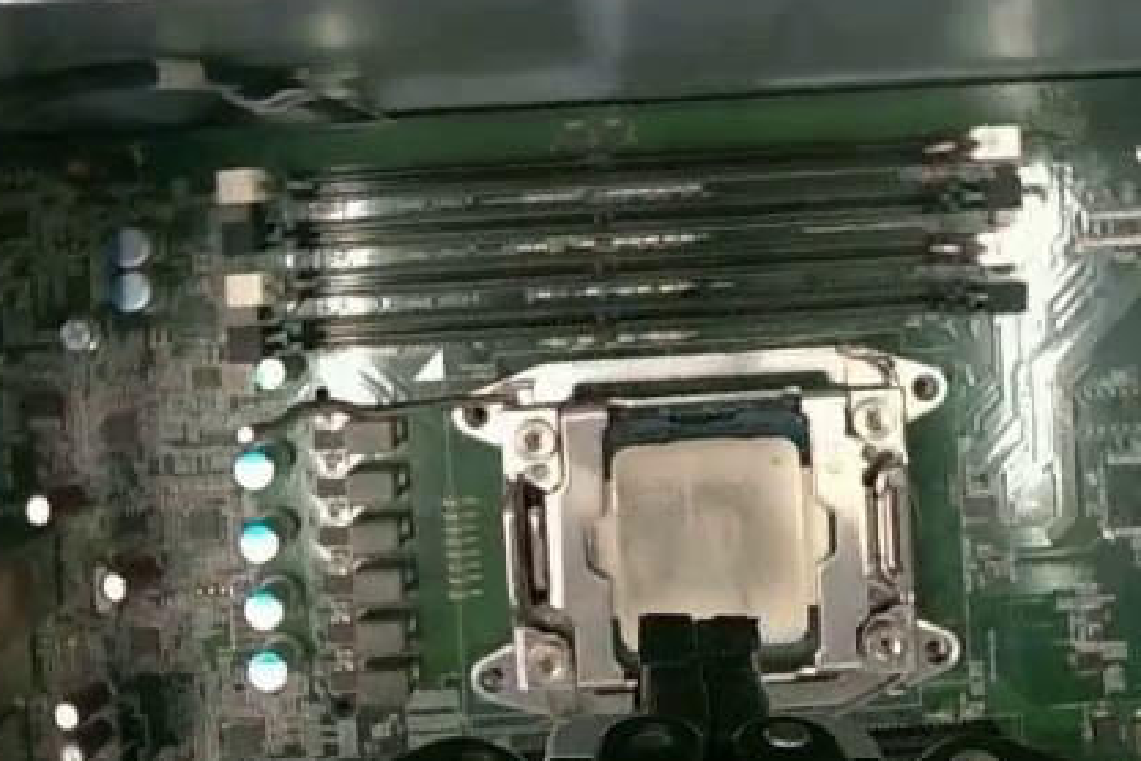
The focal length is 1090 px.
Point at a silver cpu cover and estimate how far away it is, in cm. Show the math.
Position in the image: (696, 485)
Edge pixels: (508, 543), (910, 523)
Size in pixels = √((910 - 508)² + (543 - 523)²) = 402 px
Physical size ≈ 8.2 cm
Distance from the camera = focal length × physical size / size in pixels = 1090 × 8.2 / 402 = 22.2 cm
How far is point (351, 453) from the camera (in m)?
0.22
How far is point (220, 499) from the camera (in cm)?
22.6
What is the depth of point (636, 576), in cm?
22.0
